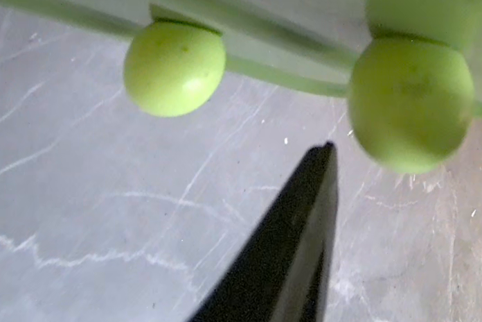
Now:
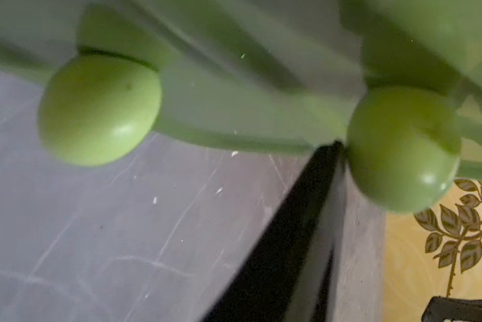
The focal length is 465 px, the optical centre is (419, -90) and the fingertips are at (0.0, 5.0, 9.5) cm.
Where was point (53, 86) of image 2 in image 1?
[131, 51]
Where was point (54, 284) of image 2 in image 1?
[204, 206]
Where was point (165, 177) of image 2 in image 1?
[293, 121]
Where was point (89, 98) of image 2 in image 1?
[152, 61]
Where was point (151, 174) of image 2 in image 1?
[278, 119]
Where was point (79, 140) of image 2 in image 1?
[155, 95]
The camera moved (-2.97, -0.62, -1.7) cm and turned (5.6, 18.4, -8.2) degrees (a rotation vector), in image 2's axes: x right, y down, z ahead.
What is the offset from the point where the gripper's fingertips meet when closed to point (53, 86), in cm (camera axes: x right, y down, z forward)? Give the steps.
Same point in image 1: (131, 51)
Lens distortion: small
With the camera's turn undone = (131, 51) rotated by (-5.6, -18.4, 8.2) degrees = (-190, 88)
Parallax in x = -190 - 53 = -243 px
Pixels from centre = -190 - 419 = -609 px
Depth = (focal length * move right - pixels from centre * move ahead) / parallax = (465 * (-2.97) - (-609) * (-1.7)) / (-243) = (-1381.05 - 1035.3) / (-243) = -2416.35 / (-243) = 9.9 cm
Right of the camera ≈ -7.9 cm
Down from the camera ≈ 3.5 cm
From the fingertips = (right, down, depth) - fingertips = (-7.9, 3.5, 9.9) - (0.0, 5.0, 9.5) = (-7.9, -1.5, 0.4) cm
Between the fingers? no
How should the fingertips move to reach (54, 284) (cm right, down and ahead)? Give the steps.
Same point in image 1: (204, 206)
Lens distortion: small
With the camera's turn undone = (204, 206) rotated by (-5.6, -18.4, 8.2) degrees = (-115, 312)
Parallax in x = -115 - 54 = -169 px
Pixels from centre = -115 - 419 = -534 px
Depth = (focal length * move right - pixels from centre * move ahead) / parallax = (465 * (-2.97) - (-534) * (-1.7)) / (-169) = (-1381.05 - 907.8) / (-169) = -2288.85 / (-169) = 13.5 cm
Right of the camera ≈ -10.6 cm
Down from the camera ≈ 10.2 cm
From the fingertips = (right, down, depth) - fingertips = (-10.6, 10.2, 13.5) - (0.0, 5.0, 9.5) = (-10.6, 5.2, 4.0) cm
Between the fingers? no
